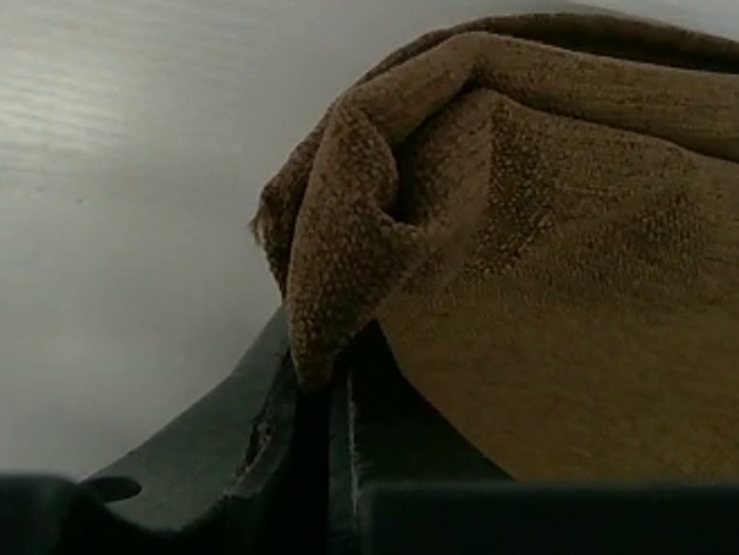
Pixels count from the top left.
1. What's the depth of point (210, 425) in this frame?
approximately 9 cm
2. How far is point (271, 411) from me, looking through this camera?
approximately 10 cm
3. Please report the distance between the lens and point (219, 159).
approximately 22 cm
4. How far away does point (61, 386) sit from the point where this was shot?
approximately 25 cm
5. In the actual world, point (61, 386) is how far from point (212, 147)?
approximately 8 cm
